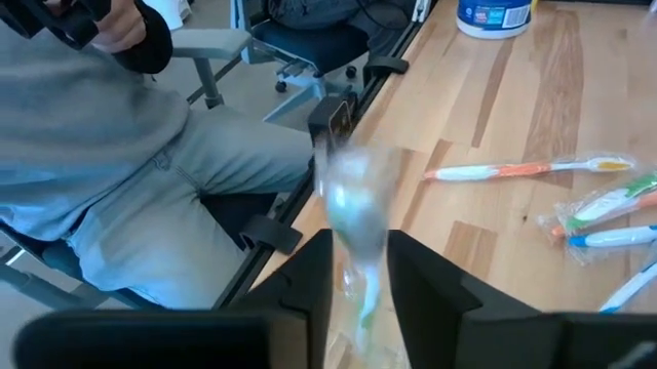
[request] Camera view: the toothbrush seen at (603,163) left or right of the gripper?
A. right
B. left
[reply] A.
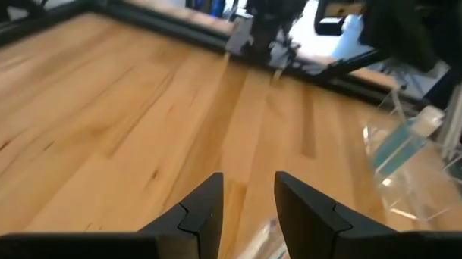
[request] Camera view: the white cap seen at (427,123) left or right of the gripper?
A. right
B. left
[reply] A.
